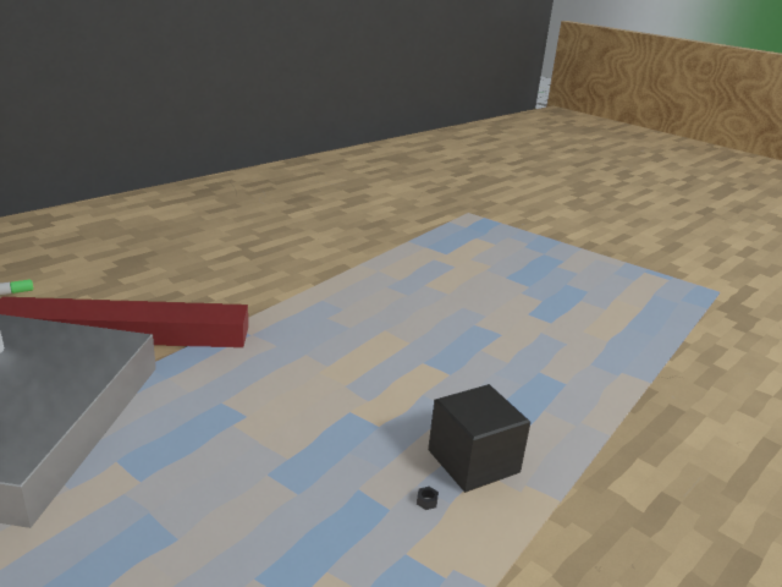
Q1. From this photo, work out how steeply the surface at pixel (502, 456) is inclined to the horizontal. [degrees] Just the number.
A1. 90

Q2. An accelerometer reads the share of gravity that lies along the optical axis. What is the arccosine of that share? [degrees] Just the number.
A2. 63

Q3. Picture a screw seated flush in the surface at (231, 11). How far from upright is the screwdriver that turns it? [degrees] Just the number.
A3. 90

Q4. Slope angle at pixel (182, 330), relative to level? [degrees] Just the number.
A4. 90

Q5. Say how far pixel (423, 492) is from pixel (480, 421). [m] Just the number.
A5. 0.04

